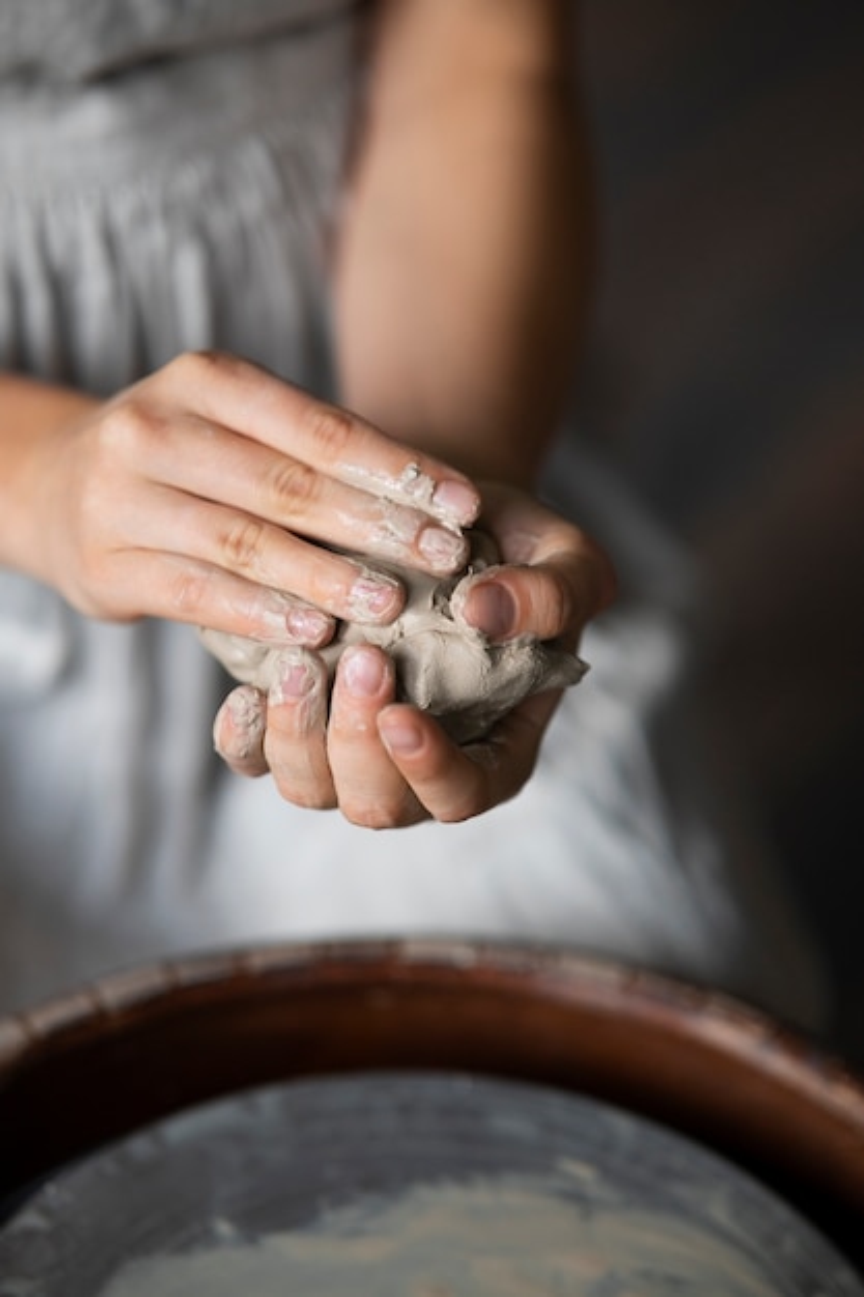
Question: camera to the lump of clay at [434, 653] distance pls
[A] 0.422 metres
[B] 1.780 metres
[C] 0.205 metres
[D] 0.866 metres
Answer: [D]

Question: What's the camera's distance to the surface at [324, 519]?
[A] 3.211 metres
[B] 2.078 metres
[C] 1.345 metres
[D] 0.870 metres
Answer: [D]

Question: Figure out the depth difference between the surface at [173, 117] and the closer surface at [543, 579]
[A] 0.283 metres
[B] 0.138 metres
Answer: [A]

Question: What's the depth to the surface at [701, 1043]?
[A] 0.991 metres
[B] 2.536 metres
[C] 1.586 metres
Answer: [A]

